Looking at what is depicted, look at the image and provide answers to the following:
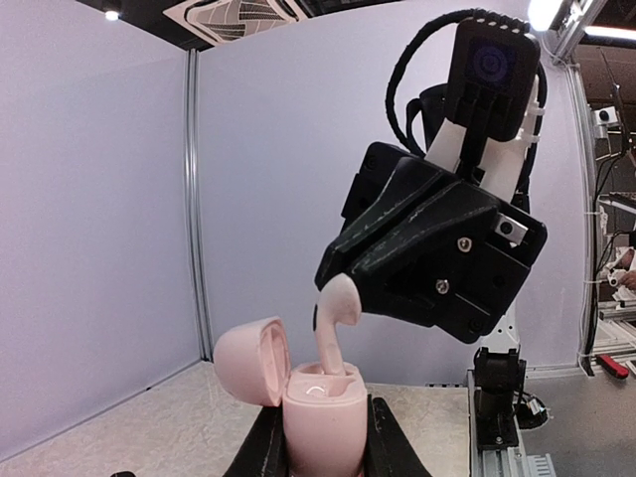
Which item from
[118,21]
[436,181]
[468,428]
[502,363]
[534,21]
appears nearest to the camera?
[436,181]

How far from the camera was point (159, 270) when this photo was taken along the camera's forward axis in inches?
33.41

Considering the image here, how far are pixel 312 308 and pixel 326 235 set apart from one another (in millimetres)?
190

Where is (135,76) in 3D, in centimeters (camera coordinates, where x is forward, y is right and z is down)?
(75.2, -47.2, -42.1)

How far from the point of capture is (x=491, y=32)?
0.358ft

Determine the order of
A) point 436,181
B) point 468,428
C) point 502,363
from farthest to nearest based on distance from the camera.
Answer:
point 468,428, point 502,363, point 436,181

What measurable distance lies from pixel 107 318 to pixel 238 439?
1.313ft

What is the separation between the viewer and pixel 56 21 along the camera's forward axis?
50.0cm

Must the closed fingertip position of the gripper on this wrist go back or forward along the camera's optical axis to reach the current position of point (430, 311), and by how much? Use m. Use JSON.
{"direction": "forward", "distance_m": 0.057}

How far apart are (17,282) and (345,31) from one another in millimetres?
925

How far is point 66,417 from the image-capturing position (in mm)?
529

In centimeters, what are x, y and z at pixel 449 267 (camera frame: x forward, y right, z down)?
(14.8, 5.8, 1.2)

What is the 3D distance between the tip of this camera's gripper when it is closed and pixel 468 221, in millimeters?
88

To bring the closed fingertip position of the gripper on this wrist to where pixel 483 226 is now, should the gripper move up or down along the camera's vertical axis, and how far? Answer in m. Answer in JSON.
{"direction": "up", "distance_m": 0.056}

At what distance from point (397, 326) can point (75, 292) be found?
72.7cm

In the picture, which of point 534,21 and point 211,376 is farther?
point 211,376

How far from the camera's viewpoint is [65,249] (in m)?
0.586

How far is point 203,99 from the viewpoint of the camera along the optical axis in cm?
94.8

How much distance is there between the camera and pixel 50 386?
51.1 centimetres

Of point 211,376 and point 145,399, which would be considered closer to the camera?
point 145,399

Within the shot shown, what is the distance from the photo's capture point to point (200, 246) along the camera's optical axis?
981 mm

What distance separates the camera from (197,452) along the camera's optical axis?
1.627 ft

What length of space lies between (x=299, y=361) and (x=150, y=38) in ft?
3.214

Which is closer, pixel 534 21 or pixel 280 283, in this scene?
pixel 534 21

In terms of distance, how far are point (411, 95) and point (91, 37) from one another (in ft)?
2.525

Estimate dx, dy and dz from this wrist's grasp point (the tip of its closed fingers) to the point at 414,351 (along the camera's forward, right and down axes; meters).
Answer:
(0.697, 0.228, 0.216)

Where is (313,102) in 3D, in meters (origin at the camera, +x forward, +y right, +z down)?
(0.832, -0.014, -0.341)
